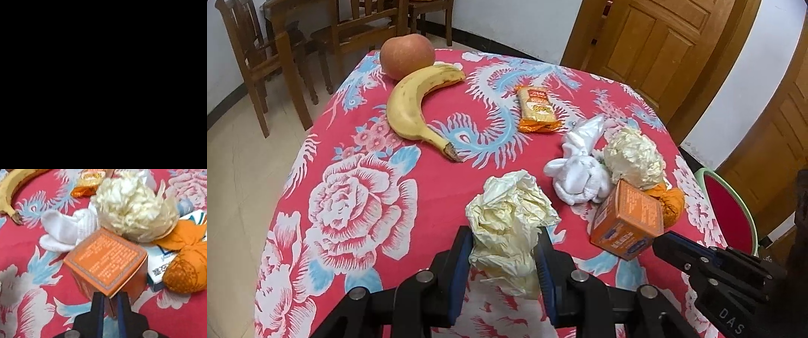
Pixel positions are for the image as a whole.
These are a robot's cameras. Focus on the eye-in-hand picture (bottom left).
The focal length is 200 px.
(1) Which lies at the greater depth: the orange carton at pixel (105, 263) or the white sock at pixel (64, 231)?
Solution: The white sock
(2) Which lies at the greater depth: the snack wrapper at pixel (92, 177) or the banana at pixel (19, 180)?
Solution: The banana
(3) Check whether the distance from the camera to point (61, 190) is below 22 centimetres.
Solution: No
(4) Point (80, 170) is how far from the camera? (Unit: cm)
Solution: 31.5 centimetres
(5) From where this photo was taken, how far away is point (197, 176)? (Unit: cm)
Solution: 25.0 centimetres
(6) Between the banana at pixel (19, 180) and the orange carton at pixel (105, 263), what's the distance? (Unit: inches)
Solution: 10.2 inches
